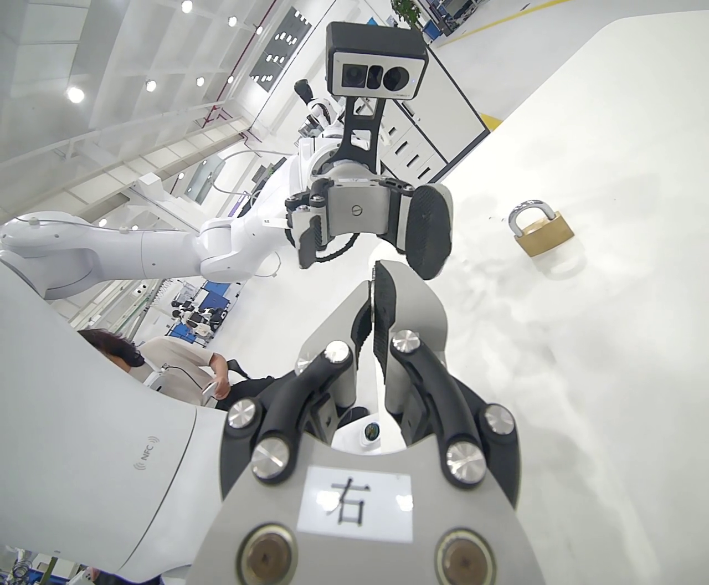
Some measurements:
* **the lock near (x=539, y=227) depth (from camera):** 25.0 centimeters.
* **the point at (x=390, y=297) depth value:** 10.5 centimeters.
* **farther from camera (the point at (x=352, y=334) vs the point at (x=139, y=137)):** The point at (x=139, y=137).
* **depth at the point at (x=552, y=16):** 213.3 centimeters.
